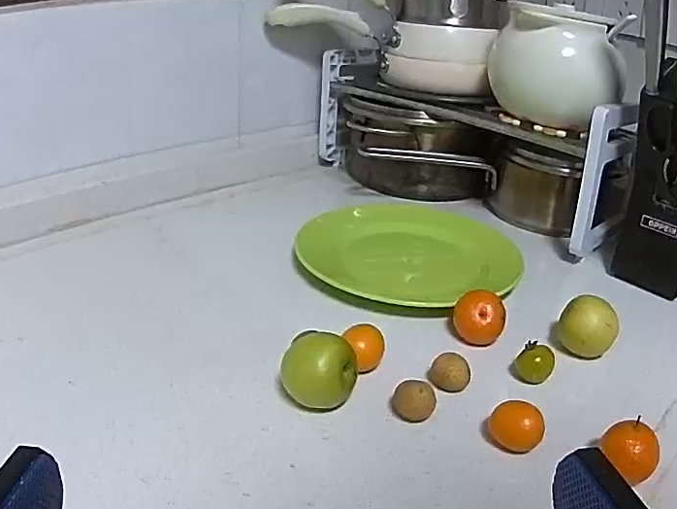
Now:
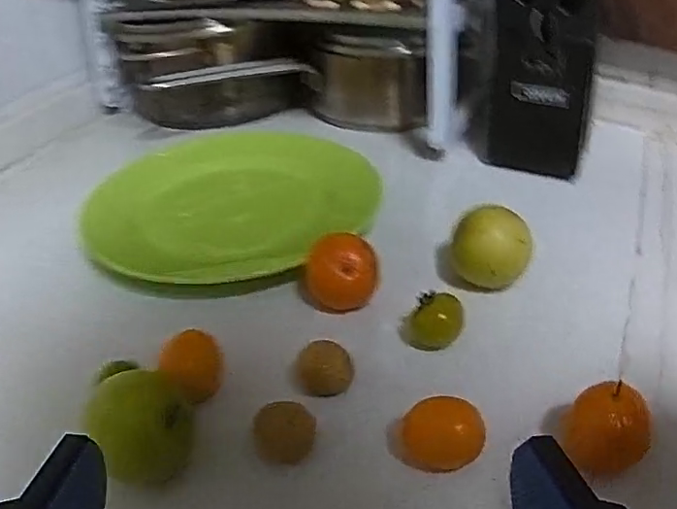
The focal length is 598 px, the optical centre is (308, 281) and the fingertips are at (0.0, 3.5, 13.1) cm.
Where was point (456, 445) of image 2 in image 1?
[522, 434]
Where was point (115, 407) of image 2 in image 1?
[314, 349]
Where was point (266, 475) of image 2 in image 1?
[395, 423]
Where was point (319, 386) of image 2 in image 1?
[445, 381]
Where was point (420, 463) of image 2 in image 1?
[497, 443]
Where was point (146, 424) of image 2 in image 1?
[329, 366]
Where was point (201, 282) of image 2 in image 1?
[378, 299]
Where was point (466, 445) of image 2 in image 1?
[528, 435]
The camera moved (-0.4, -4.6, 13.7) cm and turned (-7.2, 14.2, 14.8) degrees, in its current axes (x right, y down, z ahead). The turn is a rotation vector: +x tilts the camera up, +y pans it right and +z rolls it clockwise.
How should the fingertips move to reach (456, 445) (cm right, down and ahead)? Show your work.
In image 1: (522, 434)
Lens distortion: large, but it mostly cancels out here
With the camera's turn undone = (522, 434) rotated by (7.2, -14.2, -14.8) degrees = (384, 313)
Disparity in y = 313 − 445 = -132 px
Pixels from centre = 313 − 281 = 32 px
Depth = (focal length × move down − pixels from centre × move ahead) ÷ disparity = (598 × (-4.6) − 32 × 13.7) ÷ (-132) = (-2750.8 − 438.4) ÷ (-132) = -3189.2 ÷ (-132) = 24.2 cm
Right of the camera ≈ 6.3 cm
Down from the camera ≈ 7.0 cm
Offset = (right, down, depth) − fingertips = (6.3, 7.0, 24.2) − (0.0, 3.5, 13.1) = (6.3, 3.5, 11.1) cm
Would closing now pinch that exact spot? no
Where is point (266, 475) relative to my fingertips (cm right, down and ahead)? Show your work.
In image 1: (395, 423)
Lens distortion: small
With the camera's turn undone = (395, 423) rotated by (7.2, -14.2, -14.8) degrees = (270, 338)
Disparity in y = 338 − 475 = -137 px
Pixels from centre = 338 − 281 = 57 px
Depth = (focal length × move down − pixels from centre × move ahead) ÷ disparity = (598 × (-4.6) − 57 × 13.7) ÷ (-137) = (-2750.8 − 780.9) ÷ (-137) = -3531.7 ÷ (-137) = 25.8 cm
Right of the camera ≈ -1.9 cm
Down from the camera ≈ 8.7 cm
Offset = (right, down, depth) − fingertips = (-1.9, 8.7, 25.8) − (0.0, 3.5, 13.1) = (-1.9, 5.2, 12.7) cm
Would closing now pinch that exact spot? no
